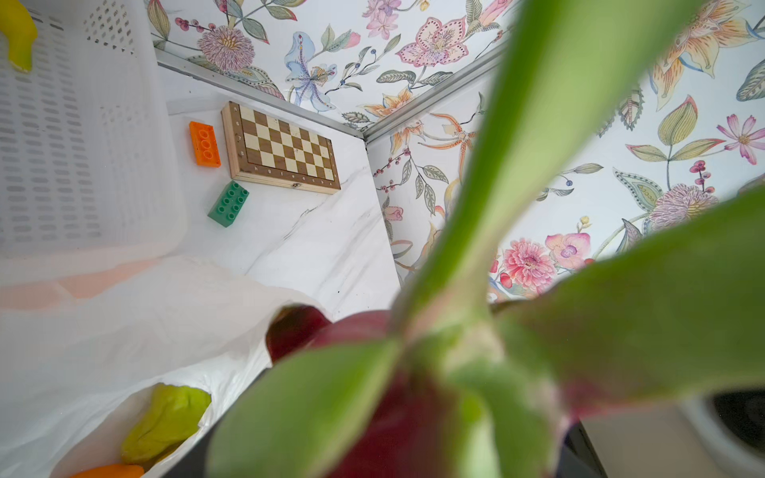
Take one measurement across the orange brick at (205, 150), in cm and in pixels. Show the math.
Actual size ≈ 7.0 cm
Edges: (199, 122), (209, 167)
Size in pixels = √((209 - 199)² + (167 - 122)²) = 46 px
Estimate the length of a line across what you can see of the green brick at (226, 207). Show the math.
Actual size ≈ 6.7 cm
Edges: (217, 223), (241, 186)
Size in pixels = √((241 - 217)² + (223 - 186)²) = 44 px
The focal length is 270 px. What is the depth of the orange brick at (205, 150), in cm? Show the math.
Depth = focal length × actual size / size in pixels = 270 × 7.0 / 46 = 41.1 cm
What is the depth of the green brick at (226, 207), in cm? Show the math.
Depth = focal length × actual size / size in pixels = 270 × 6.7 / 44 = 41.1 cm
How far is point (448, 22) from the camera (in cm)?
55.5
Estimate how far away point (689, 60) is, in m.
0.504
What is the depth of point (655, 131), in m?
0.534
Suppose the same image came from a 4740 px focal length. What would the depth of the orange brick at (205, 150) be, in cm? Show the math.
Depth = focal length × actual size / size in pixels = 4740 × 7.0 / 46 = 721.3 cm
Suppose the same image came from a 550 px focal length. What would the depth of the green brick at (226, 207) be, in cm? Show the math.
Depth = focal length × actual size / size in pixels = 550 × 6.7 / 44 = 83.8 cm
